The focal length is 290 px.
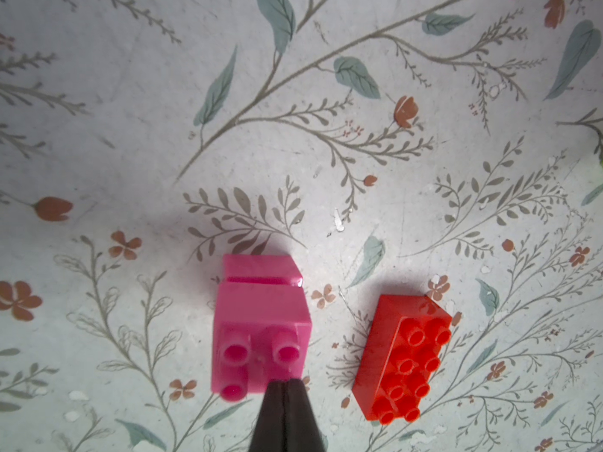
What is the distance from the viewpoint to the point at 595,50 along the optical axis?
0.461 ft

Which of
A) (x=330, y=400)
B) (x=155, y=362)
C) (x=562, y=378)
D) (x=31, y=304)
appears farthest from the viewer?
(x=562, y=378)

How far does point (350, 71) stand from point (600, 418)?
378 mm

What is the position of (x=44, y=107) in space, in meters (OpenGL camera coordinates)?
(-0.083, 0.036, -0.090)

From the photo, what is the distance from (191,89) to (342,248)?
0.287 ft

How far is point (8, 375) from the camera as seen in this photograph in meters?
0.112

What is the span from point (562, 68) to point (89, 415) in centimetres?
26.6

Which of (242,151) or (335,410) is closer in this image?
(242,151)

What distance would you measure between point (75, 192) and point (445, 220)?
0.161 meters

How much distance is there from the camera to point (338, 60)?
11.1cm

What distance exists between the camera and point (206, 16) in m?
0.095

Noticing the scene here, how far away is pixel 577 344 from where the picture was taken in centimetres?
22.0

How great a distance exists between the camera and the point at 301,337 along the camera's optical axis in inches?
3.74

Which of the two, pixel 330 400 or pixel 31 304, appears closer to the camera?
pixel 31 304

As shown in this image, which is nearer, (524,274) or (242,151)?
(242,151)

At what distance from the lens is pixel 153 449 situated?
143mm

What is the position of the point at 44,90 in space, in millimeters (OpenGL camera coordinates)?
(-82, 40, -89)

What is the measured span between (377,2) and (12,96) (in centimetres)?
12.6

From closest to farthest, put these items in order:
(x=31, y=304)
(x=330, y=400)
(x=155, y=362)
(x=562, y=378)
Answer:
(x=31, y=304), (x=155, y=362), (x=330, y=400), (x=562, y=378)

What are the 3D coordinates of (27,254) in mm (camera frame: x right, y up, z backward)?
(-100, -10, -101)

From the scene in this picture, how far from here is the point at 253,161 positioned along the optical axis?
114 mm

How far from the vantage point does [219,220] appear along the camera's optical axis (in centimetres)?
11.7

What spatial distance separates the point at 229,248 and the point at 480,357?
0.182 metres
